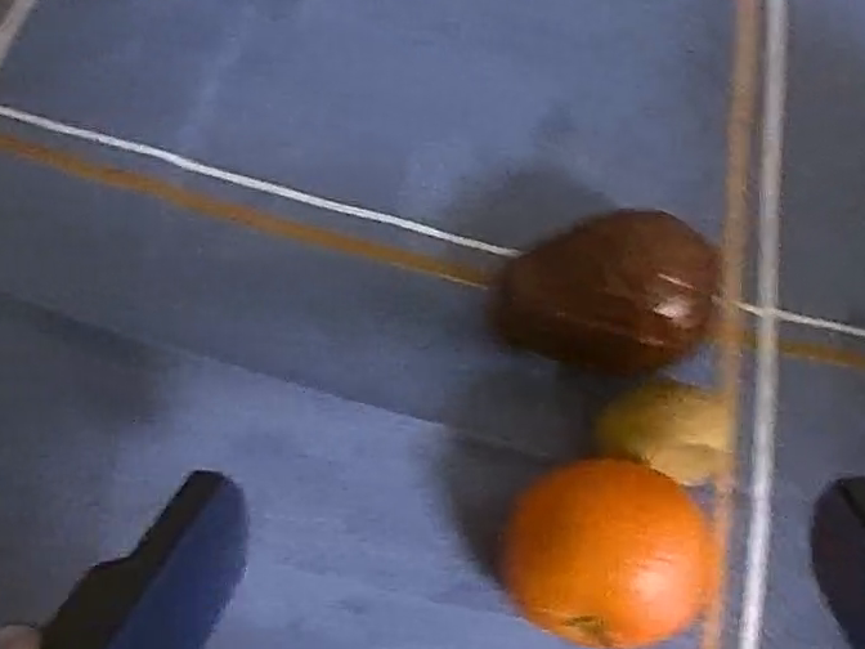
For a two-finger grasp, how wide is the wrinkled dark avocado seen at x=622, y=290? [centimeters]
4cm
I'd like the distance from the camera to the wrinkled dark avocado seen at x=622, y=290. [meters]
0.15m
